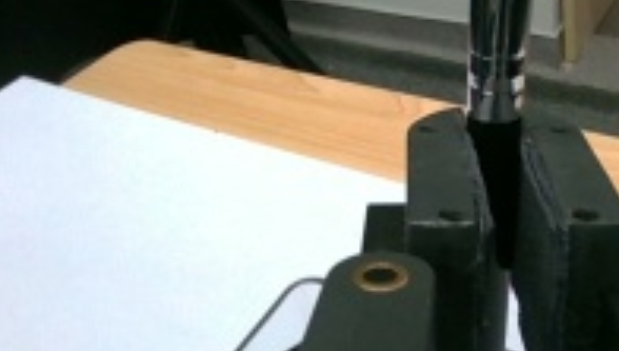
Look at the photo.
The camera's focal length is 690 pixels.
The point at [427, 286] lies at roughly 6.9 cm from the camera.
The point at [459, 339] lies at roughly 8.0 cm from the camera.
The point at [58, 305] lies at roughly 35.5 cm from the camera.
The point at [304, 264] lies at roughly 33.3 cm from the camera.
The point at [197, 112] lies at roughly 49.6 cm from the camera.
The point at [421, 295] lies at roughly 6.8 cm from the camera.
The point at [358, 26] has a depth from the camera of 170.0 cm.
